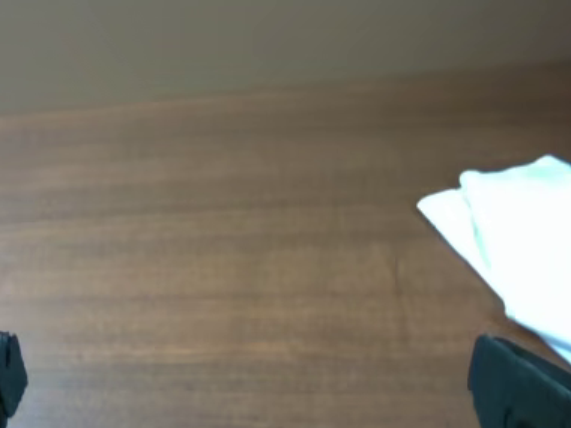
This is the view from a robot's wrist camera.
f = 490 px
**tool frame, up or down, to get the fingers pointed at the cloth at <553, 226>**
Down.

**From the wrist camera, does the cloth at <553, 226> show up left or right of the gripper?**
Right.

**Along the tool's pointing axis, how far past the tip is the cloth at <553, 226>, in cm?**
24.3 cm.

